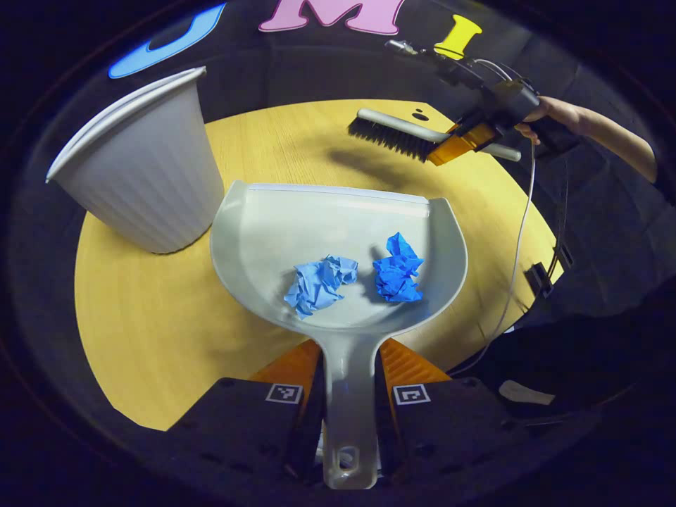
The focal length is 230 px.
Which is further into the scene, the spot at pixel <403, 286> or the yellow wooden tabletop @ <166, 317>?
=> the yellow wooden tabletop @ <166, 317>
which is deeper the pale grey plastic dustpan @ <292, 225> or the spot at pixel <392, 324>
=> the pale grey plastic dustpan @ <292, 225>
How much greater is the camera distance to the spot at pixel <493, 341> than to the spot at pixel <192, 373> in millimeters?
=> roughly 44mm
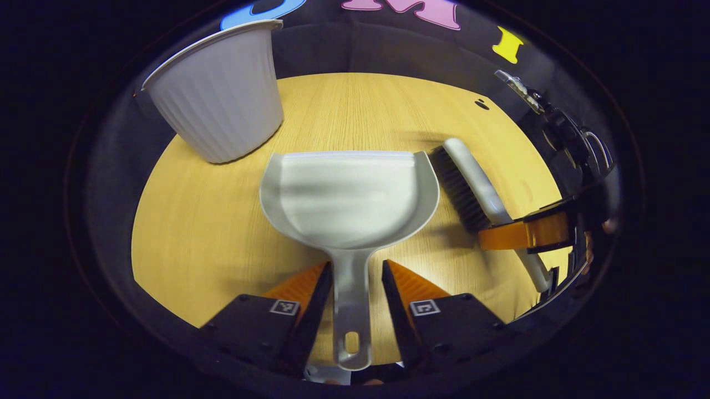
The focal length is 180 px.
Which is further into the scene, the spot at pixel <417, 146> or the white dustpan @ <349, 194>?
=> the spot at pixel <417, 146>
